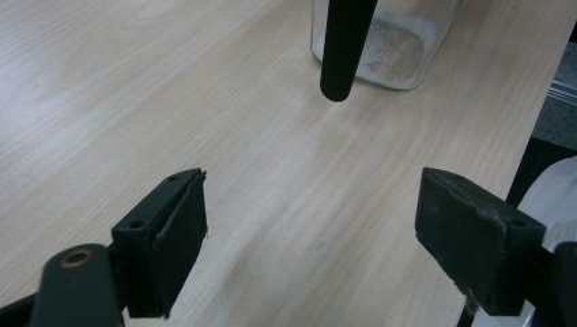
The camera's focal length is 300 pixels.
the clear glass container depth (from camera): 19.7 cm
